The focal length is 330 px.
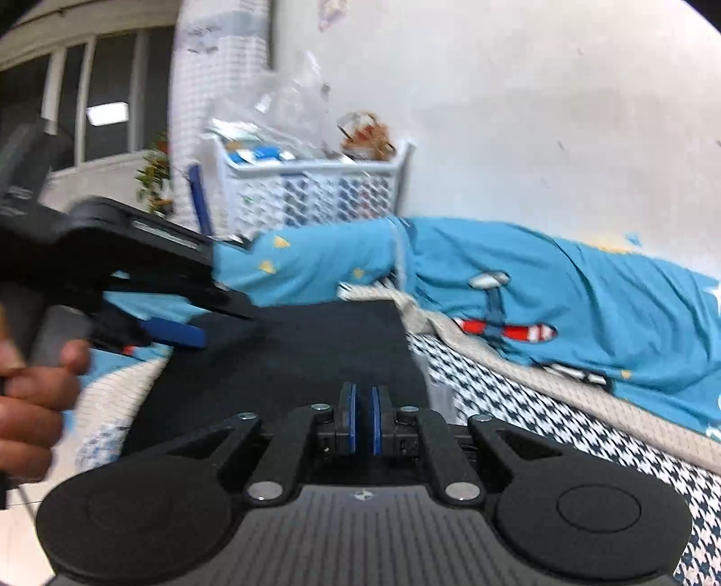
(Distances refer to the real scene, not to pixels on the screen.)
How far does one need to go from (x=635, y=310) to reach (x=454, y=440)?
373 mm

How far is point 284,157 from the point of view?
54.6cm

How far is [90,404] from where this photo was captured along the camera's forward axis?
32.0 cm

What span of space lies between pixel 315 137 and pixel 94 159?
2.298 meters

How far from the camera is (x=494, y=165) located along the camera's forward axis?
20.79 inches

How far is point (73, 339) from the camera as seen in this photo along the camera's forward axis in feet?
0.383

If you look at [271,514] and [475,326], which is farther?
[475,326]

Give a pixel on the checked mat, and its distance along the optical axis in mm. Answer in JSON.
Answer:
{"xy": [540, 405], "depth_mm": 342}

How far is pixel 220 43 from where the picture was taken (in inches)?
34.28

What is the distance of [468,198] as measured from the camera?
592 millimetres

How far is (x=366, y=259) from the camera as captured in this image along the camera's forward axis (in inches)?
21.74

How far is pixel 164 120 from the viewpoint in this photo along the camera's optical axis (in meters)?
1.858

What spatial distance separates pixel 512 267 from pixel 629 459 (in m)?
0.304

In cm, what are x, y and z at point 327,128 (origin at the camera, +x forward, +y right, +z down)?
(90.8, -10.5, -55.9)

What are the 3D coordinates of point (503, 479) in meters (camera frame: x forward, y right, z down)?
(0.063, 0.031, 0.036)

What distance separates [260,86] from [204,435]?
62.3cm

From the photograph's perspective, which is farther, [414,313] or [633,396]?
[414,313]

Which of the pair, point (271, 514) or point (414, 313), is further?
point (414, 313)
